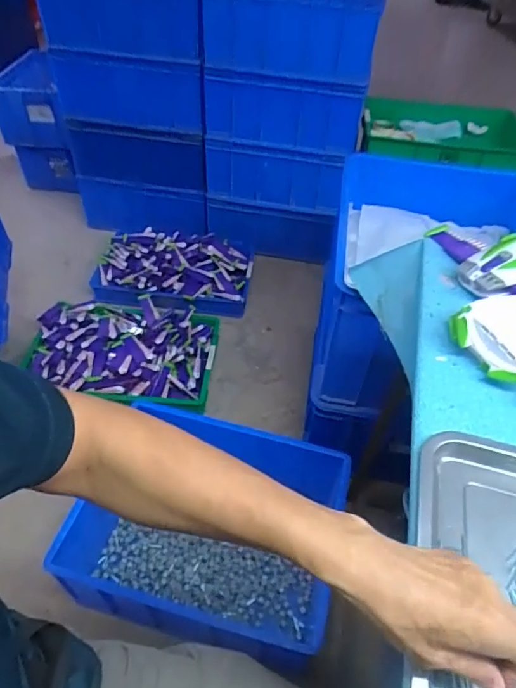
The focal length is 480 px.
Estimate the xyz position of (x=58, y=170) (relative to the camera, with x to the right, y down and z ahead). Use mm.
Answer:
(-757, -659, 1838)

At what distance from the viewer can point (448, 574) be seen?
325mm

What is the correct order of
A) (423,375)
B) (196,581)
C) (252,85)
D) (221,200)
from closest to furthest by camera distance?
1. (423,375)
2. (196,581)
3. (252,85)
4. (221,200)

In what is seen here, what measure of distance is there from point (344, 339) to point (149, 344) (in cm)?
64.8

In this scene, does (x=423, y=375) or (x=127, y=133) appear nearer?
(x=423, y=375)

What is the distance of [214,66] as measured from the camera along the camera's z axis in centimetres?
148.1

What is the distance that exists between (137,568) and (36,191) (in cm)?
152.0

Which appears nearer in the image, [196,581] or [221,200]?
[196,581]

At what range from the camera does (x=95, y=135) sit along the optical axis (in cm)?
164.4

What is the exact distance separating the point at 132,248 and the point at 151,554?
39.86 inches

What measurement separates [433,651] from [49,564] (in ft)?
2.538

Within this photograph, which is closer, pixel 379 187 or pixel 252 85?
pixel 379 187

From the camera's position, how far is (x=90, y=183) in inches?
71.90

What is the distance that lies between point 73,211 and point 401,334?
60.72 inches

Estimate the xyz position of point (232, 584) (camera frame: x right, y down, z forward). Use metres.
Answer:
(-0.055, 0.529, 1.064)

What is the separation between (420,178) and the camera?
1.250 m

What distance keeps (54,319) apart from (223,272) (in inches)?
21.99

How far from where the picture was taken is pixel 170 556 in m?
1.086

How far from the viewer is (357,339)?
3.100 feet

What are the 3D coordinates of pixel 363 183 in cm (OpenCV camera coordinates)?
(28.0, -42.6, 128.2)

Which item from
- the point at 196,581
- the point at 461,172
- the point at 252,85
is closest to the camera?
the point at 196,581

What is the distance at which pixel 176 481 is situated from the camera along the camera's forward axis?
35.9 cm

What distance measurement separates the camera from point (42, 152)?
1787 mm
